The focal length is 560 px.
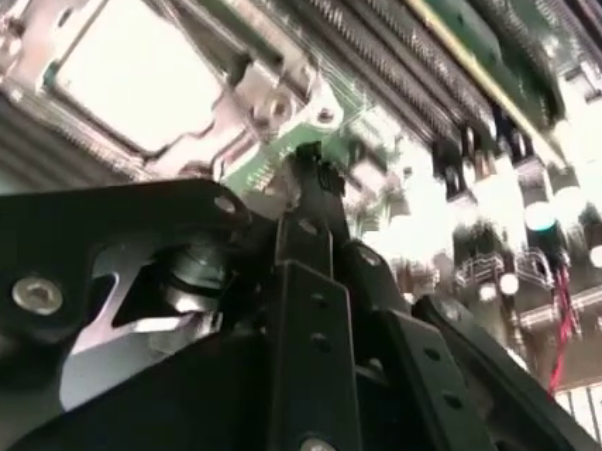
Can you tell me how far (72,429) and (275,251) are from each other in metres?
0.057

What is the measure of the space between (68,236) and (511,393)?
0.080 m

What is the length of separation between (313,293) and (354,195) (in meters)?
0.090

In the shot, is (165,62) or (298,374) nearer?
(298,374)

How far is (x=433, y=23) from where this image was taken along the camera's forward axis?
0.107 meters

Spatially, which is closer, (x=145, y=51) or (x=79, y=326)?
(x=79, y=326)

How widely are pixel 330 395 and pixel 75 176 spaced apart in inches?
6.15

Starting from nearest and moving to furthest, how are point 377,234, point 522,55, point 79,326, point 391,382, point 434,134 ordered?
point 79,326
point 391,382
point 522,55
point 434,134
point 377,234

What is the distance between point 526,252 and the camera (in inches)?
7.57

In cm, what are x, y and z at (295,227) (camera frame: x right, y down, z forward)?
(-0.1, 0.0, 12.0)

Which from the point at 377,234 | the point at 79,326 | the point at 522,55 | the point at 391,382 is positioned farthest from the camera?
the point at 377,234

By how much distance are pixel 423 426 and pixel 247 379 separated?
2.5 cm

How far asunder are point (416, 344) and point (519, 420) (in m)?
0.024

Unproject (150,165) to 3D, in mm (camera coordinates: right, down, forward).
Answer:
(-50, -20, 182)

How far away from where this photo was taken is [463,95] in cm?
15.2

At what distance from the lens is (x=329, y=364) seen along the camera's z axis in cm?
7.9

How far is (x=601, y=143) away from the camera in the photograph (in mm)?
161

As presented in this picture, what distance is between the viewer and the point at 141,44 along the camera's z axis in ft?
0.485

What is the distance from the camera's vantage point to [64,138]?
185mm

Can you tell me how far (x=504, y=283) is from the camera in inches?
7.51

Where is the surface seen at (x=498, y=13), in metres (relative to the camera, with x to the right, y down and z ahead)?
(0.048, -0.052, 0.138)

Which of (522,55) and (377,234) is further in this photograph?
(377,234)

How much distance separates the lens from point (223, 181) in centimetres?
18.8
